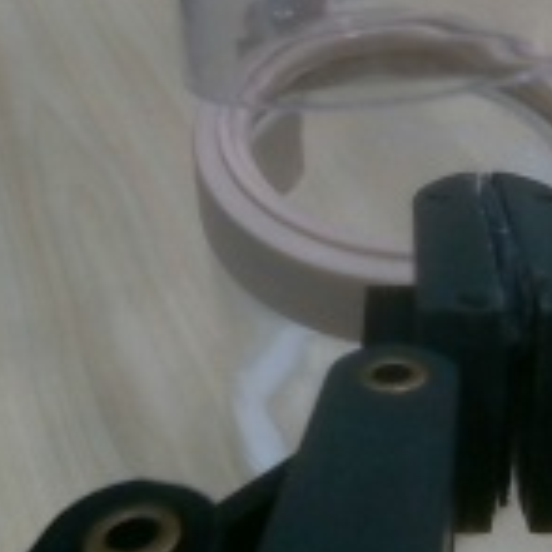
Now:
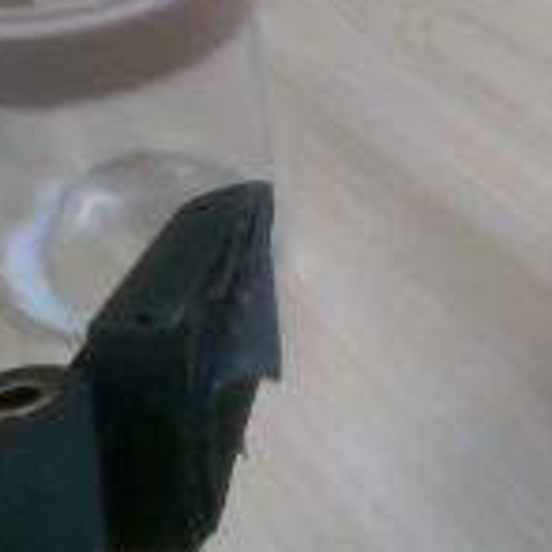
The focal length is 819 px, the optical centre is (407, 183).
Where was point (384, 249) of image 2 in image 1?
out of view
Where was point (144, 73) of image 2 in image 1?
hidden
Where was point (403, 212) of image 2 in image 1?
out of view
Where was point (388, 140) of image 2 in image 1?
out of view
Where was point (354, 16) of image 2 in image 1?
out of view
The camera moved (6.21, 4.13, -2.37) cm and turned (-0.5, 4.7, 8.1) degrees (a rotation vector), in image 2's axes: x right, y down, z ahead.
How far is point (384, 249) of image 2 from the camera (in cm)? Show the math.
Match in image 1: out of view, so can't triangulate
Depth by eye ≈ 23.5 cm
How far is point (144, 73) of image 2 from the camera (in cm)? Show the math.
Match in image 1: hidden, so can't triangulate
Depth by eye ≈ 15.9 cm
